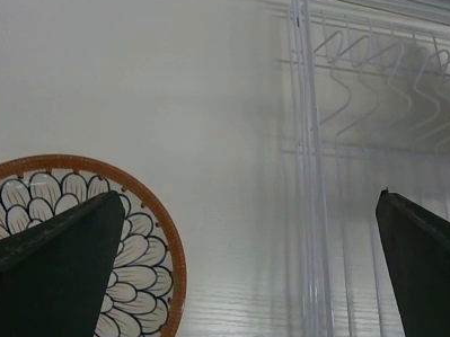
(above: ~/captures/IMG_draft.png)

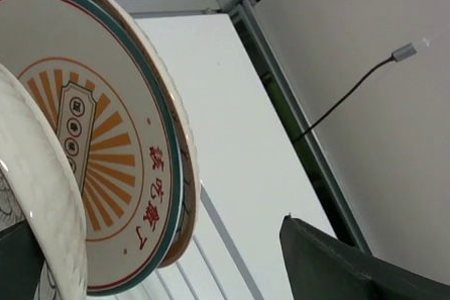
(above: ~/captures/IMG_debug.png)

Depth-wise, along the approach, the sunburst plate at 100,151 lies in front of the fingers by 8.7 cm.
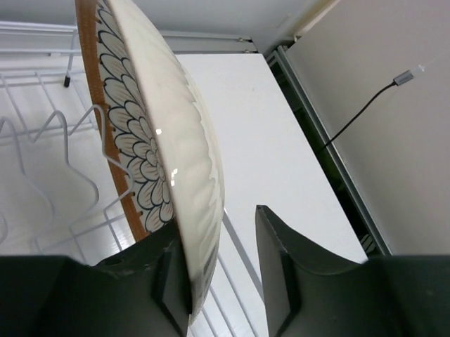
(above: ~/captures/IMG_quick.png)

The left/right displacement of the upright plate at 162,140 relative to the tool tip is 1.9 cm left.
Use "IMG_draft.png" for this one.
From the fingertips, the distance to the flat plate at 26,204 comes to 28.3 cm.
